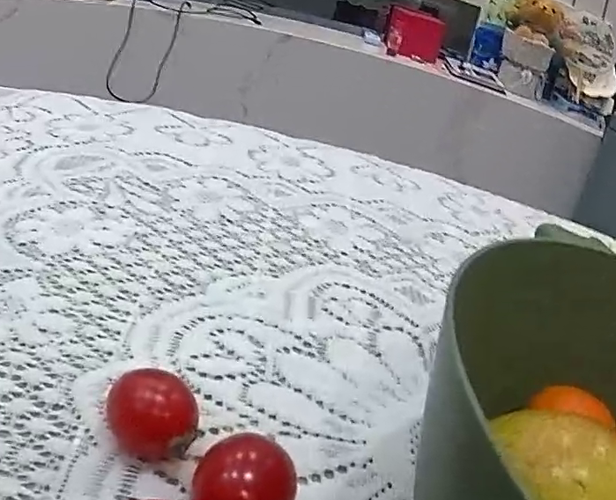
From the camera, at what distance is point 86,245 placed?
0.30m

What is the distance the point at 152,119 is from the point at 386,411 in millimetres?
316

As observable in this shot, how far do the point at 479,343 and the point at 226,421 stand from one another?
0.09 metres

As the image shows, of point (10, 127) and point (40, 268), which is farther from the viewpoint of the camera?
point (10, 127)

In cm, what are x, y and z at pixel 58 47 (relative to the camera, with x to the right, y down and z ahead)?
(-61.4, -55.4, 159.6)

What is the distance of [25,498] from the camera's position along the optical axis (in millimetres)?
172

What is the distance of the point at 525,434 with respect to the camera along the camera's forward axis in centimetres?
17.0

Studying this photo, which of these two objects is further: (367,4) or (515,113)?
(367,4)

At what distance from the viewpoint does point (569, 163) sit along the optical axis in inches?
66.78

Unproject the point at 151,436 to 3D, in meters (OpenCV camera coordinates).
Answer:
(-0.047, 0.056, 0.190)

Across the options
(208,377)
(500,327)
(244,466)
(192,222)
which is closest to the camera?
(244,466)

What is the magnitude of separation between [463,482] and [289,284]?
0.19m

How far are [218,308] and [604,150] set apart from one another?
1.53 meters

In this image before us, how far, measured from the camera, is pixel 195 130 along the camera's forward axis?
477 mm

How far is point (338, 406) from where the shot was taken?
0.25 m

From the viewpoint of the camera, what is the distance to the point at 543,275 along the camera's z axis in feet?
0.74

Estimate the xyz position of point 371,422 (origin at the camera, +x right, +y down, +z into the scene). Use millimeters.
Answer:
(25, 63, 243)

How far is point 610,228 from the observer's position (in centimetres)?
154.6

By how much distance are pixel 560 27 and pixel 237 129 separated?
1.57 metres

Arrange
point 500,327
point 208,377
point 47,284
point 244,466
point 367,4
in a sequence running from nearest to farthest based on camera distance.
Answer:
1. point 244,466
2. point 500,327
3. point 208,377
4. point 47,284
5. point 367,4

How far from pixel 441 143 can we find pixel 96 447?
62.81 inches

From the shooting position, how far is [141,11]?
1560mm
